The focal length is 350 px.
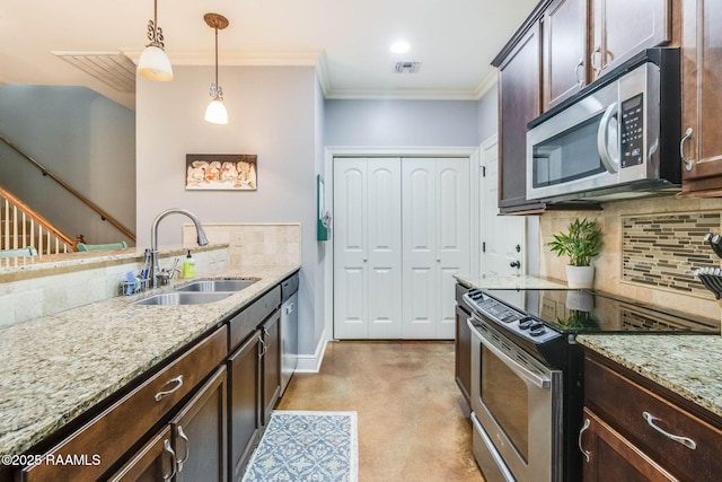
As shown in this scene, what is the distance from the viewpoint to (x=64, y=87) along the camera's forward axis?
14.4 feet

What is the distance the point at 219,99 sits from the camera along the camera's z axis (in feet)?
7.92

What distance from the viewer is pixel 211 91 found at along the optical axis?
2398mm

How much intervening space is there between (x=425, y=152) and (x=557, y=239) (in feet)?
6.20

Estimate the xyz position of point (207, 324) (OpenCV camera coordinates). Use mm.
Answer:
(-514, 279, 1172)

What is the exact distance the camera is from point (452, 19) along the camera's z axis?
243cm

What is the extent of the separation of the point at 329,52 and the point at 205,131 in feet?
3.99

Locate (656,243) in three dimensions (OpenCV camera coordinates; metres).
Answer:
(1.29, 0.01, 1.54)

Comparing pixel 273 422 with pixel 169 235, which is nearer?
pixel 273 422

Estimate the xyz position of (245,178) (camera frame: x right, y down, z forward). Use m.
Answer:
(-0.97, -0.52, 2.94)

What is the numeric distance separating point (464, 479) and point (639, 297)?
1202mm

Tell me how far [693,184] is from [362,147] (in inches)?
113

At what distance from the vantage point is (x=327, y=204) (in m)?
3.63

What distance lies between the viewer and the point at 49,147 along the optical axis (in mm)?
4395

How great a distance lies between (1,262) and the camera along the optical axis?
1.26m

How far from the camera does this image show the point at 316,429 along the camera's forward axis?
2.12 meters

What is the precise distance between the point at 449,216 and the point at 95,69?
3616 millimetres

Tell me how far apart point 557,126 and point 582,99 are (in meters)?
0.17

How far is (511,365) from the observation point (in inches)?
53.3

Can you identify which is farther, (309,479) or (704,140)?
(309,479)

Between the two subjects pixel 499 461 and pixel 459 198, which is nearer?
pixel 499 461

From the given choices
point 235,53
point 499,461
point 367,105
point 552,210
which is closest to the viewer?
point 499,461

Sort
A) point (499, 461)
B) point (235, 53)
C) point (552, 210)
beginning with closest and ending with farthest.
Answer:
point (499, 461), point (552, 210), point (235, 53)
